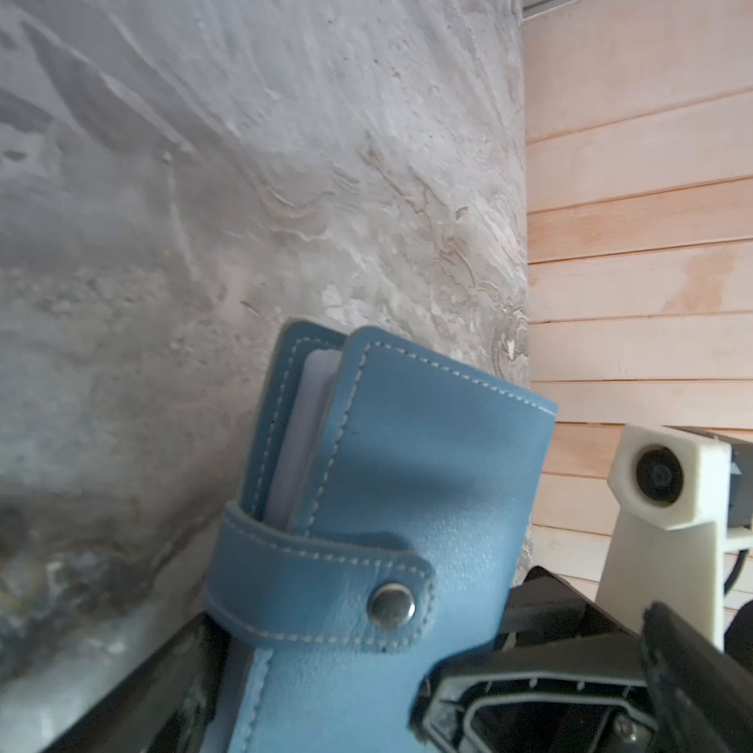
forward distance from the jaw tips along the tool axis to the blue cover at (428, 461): 1.7cm
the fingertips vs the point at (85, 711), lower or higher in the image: higher
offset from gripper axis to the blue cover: 0.0cm to the right, 3.1cm up
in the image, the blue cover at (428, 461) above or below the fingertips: above
